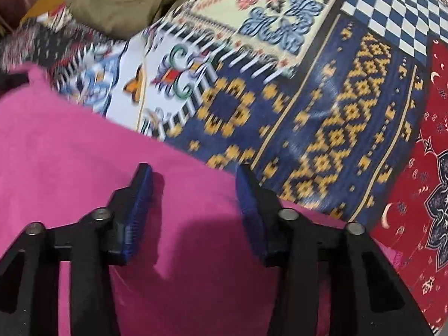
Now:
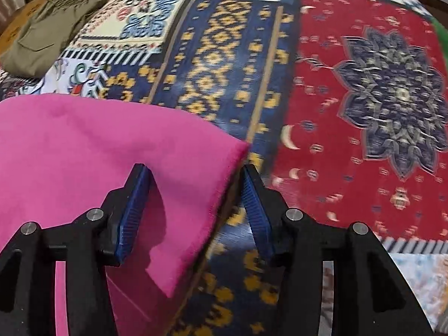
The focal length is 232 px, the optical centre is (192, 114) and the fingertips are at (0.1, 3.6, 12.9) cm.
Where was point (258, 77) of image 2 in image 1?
[383, 148]
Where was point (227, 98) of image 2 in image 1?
[352, 161]
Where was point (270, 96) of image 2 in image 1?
[385, 170]
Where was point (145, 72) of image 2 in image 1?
[271, 94]
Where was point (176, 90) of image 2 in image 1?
[306, 135]
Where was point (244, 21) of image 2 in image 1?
[384, 74]
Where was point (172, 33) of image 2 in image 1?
[311, 58]
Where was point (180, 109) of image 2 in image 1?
[306, 159]
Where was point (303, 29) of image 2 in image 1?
[428, 103]
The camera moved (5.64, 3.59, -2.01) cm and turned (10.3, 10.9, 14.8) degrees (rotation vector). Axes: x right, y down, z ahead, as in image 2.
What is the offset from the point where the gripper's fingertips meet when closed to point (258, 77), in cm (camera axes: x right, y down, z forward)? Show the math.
In image 1: (383, 148)
Lens distortion: too large to triangulate
Depth by eye ≈ 14.1 cm
Right of the camera ≈ 4.2 cm
Down from the camera ≈ -2.3 cm
Offset = (right, down, depth) - fingertips = (4.2, -2.3, 14.1) - (0.1, 3.6, 12.9) = (4.1, -5.9, 1.2) cm
Would the fingertips close on that exact spot? no
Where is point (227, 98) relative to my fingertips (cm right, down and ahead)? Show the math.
In image 1: (352, 161)
Lens distortion: too large to triangulate
Depth by eye ≈ 14.1 cm
Right of the camera = (x - centre x) × depth / focal length = (227 - 192) × 14.1 / 232 = 2.1 cm
Down from the camera = (y - centre y) × depth / focal length = (98 - 114) × 14.1 / 232 = -1.0 cm
Offset = (right, down, depth) - fingertips = (2.1, -1.0, 14.1) - (0.1, 3.6, 12.9) = (2.0, -4.6, 1.2) cm
Would the fingertips close on that exact spot? no
